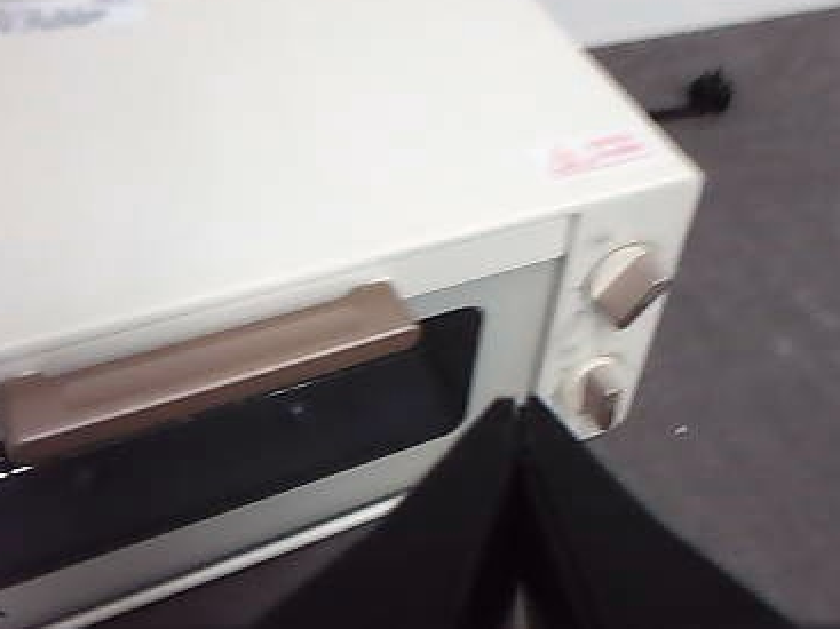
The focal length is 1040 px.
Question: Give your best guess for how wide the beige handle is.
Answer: 1.0 inches.

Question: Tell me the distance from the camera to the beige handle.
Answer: 13.4 inches.

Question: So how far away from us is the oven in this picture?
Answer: 15.7 inches.

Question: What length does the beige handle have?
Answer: 5.2 inches.

